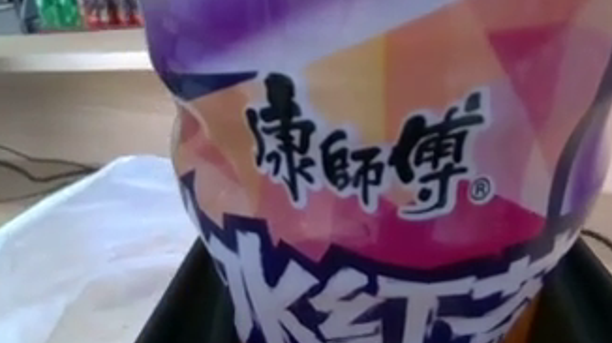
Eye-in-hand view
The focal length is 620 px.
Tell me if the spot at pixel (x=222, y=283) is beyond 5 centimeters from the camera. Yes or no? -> Yes.
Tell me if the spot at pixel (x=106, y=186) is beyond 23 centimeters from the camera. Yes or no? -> Yes.
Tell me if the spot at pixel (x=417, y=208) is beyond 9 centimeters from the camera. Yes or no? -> No.
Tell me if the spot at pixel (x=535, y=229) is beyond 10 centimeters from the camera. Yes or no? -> No.
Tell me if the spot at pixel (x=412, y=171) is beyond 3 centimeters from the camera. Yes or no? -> Yes.
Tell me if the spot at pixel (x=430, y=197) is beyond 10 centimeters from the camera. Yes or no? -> No.
